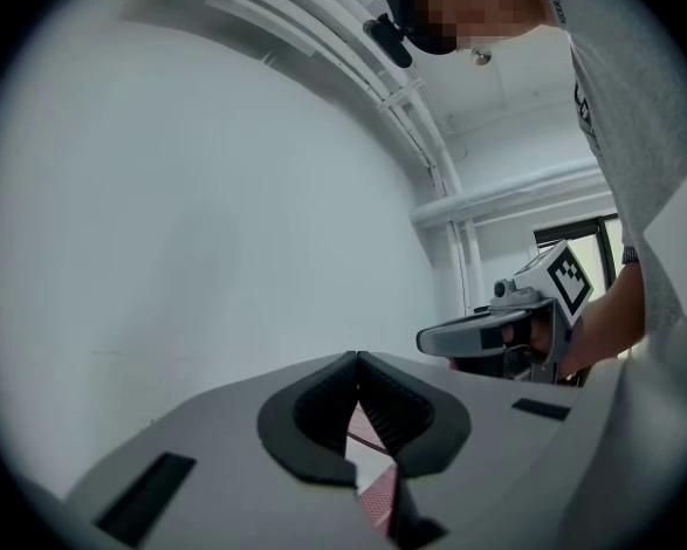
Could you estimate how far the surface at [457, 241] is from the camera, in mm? 1513
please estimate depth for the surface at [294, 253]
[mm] 679
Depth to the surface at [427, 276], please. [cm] 165.9
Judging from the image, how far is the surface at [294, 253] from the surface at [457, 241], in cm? 156.0
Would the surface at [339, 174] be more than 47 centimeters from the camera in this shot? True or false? True
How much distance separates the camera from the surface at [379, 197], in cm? 121.5
